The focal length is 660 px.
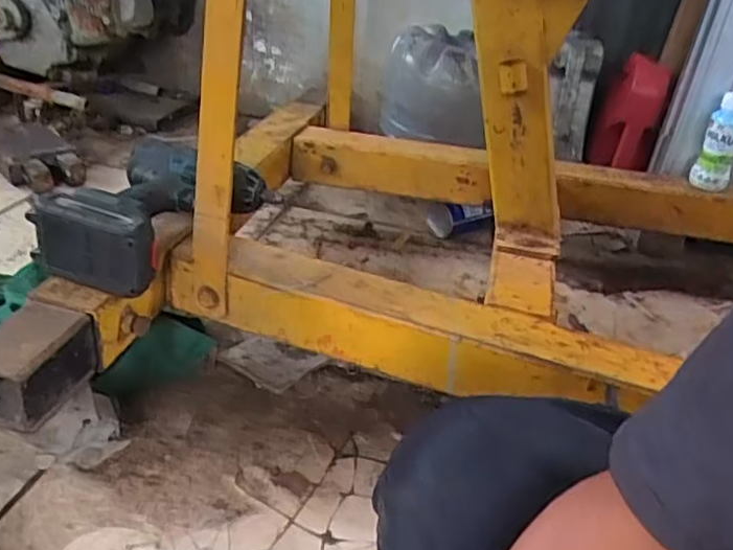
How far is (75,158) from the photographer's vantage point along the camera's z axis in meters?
1.116

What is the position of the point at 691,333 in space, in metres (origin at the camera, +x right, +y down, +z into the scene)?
(0.462, 0.082, 0.936)

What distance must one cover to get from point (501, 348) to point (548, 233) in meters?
0.231

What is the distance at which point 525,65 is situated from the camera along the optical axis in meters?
0.671

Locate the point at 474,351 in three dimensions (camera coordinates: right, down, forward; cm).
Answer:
(10.1, 7.2, 61.9)

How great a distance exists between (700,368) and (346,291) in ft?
1.327

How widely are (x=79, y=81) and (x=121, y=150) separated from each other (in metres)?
0.165

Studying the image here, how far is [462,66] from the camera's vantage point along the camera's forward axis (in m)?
1.110

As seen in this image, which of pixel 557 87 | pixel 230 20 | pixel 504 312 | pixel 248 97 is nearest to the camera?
pixel 230 20

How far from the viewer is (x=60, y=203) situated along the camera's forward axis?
594mm

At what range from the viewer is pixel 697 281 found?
108.0cm

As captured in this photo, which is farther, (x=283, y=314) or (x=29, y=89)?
(x=29, y=89)

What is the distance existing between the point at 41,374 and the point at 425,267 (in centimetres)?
62.7

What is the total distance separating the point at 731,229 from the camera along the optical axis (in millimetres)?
967

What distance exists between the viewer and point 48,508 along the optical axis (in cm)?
61.1

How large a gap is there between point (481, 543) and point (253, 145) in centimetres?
72.2

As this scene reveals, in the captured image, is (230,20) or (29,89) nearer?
(230,20)

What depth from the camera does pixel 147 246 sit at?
60.8 cm

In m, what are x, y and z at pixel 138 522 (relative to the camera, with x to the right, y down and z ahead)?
(-0.208, 0.226, 0.610)

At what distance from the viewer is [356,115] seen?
150.7 centimetres

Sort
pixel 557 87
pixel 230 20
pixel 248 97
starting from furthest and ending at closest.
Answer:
pixel 248 97 → pixel 557 87 → pixel 230 20

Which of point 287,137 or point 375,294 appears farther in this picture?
point 287,137

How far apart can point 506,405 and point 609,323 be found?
1.951 ft
